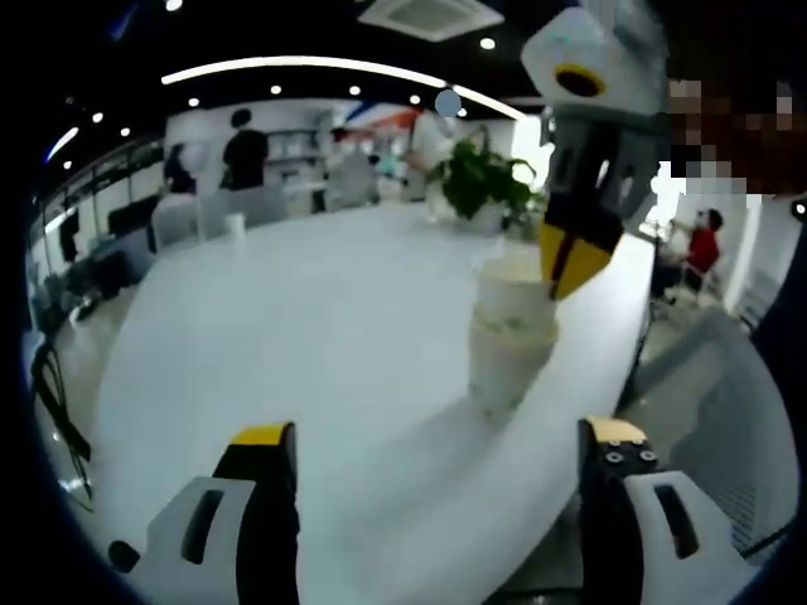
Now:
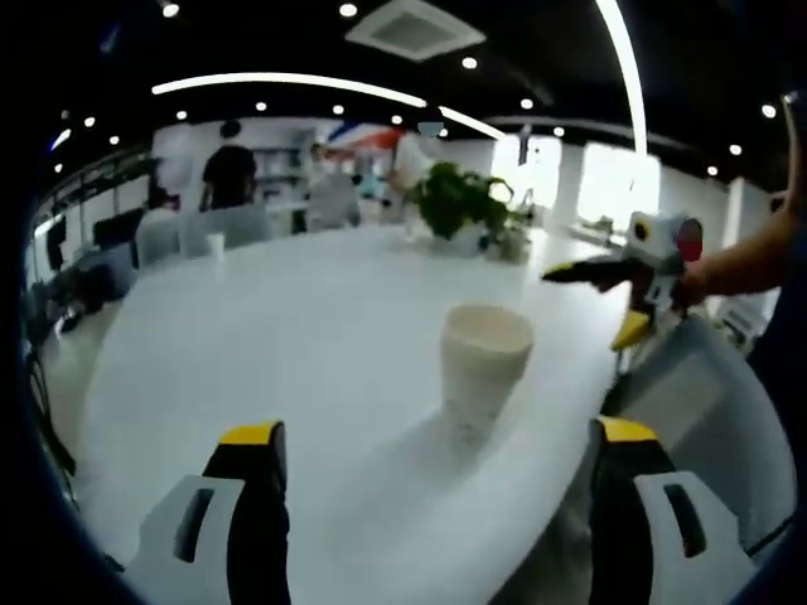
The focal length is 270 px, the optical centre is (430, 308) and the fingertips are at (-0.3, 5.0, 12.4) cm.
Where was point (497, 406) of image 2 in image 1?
[519, 393]
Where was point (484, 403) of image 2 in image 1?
[506, 390]
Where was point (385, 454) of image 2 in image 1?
[402, 442]
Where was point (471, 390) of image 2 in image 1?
[493, 376]
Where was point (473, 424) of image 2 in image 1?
[494, 410]
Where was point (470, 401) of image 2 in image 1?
[492, 387]
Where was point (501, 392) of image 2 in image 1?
[523, 379]
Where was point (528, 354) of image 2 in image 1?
[552, 341]
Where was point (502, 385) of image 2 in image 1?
[527, 368]
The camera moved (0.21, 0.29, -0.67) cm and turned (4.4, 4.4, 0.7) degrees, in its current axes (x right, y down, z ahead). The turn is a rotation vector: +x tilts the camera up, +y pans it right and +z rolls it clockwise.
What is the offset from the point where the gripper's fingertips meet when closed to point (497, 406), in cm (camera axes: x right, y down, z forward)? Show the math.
Match in image 1: (519, 393)
Lens distortion: small
With the camera's turn undone = (519, 393) rotated by (-4.4, -4.4, -0.7) degrees = (500, 413)
Shift in y = 413 - 406 = 7 px, too small to triangulate
Depth by eye: about 20.5 cm
Right of the camera: about 5.5 cm
Down from the camera: about 8.0 cm
Offset = (right, down, depth) - fingertips = (5.5, 8.0, 20.5) - (-0.3, 5.0, 12.4) = (5.8, 3.0, 8.1) cm
Between the fingers? no
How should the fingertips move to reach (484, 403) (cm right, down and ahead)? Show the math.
Match in image 1: (506, 390)
Lens distortion: small
With the camera's turn undone = (506, 390) rotated by (-4.4, -4.4, -0.7) degrees = (487, 411)
Shift in y = 411 - 403 = 8 px, too small to triangulate
Depth by eye: about 19.6 cm
Right of the camera: about 4.2 cm
Down from the camera: about 7.3 cm
Offset = (right, down, depth) - fingertips = (4.2, 7.3, 19.6) - (-0.3, 5.0, 12.4) = (4.5, 2.3, 7.2) cm
Between the fingers? no
